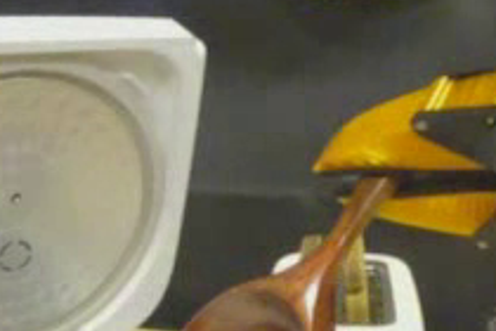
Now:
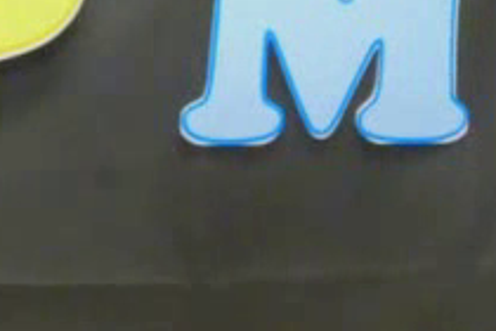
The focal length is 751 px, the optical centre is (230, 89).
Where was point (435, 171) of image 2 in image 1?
out of view
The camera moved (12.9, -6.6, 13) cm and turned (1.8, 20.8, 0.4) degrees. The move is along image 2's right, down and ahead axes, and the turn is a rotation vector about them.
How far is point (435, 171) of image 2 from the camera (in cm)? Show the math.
In image 1: out of view, so can't triangulate
Estimated depth ≈ 90.2 cm
